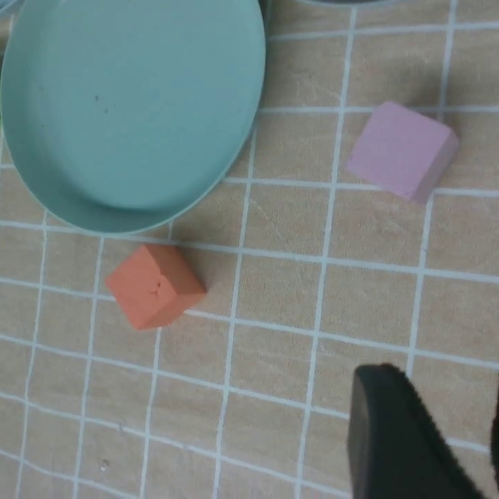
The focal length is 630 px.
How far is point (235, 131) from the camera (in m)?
0.361
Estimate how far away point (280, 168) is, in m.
0.350
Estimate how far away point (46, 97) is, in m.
0.428
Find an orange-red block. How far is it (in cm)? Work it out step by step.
Pixel: (152, 283)
Edges: (121, 308), (186, 262)
Size in the image = sqrt((186 - 121)**2 + (308 - 262)**2) = 80 px
Physical size ~ 4.6 cm
Distance from the camera = focal length * physical size / size in the image = 630 * 4.6 / 80 = 36.2 cm
